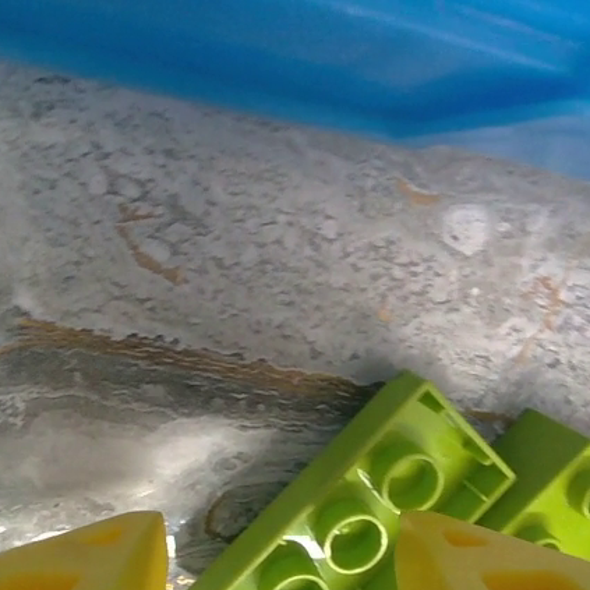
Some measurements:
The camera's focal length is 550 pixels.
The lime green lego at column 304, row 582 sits 20 mm from the gripper's fingertips.
